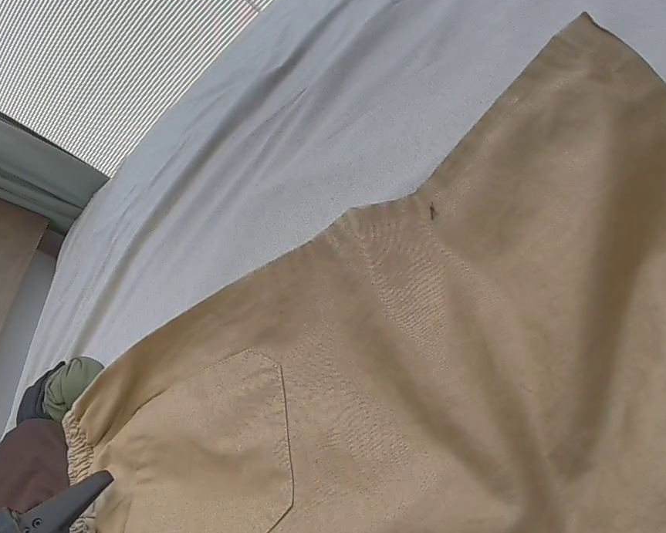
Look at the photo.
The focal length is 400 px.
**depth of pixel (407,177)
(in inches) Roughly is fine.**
Somewhere near 11 in.

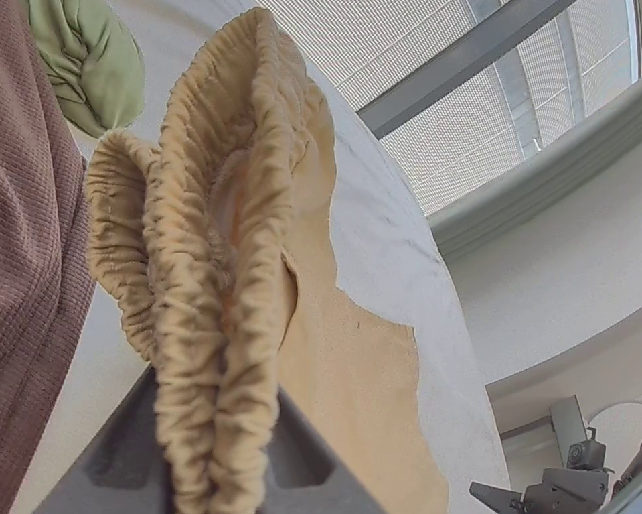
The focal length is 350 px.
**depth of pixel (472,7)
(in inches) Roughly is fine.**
Somewhere near 48 in.

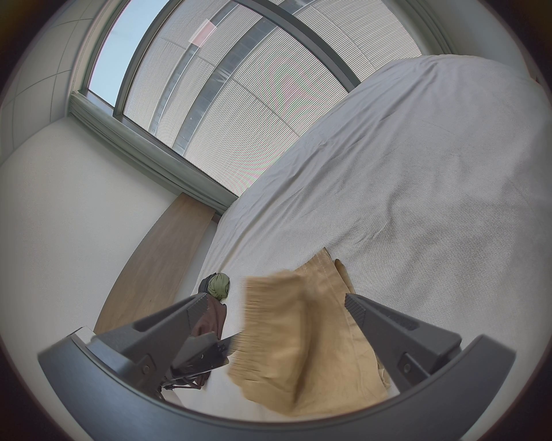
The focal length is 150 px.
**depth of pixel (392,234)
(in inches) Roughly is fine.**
Somewhere near 7 in.

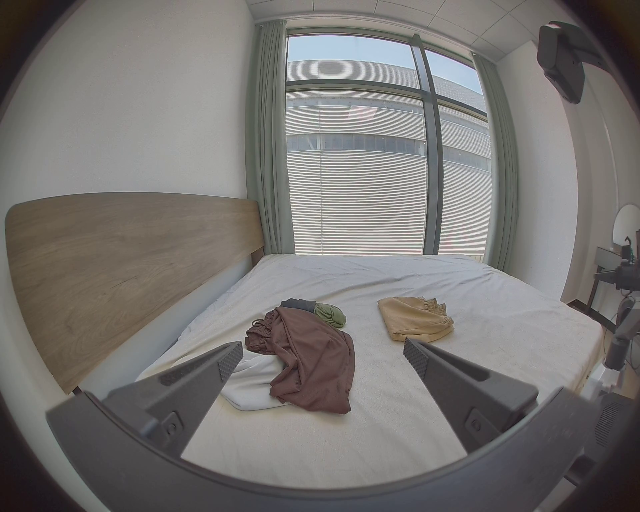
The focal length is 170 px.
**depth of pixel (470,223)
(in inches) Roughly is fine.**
Somewhere near 57 in.

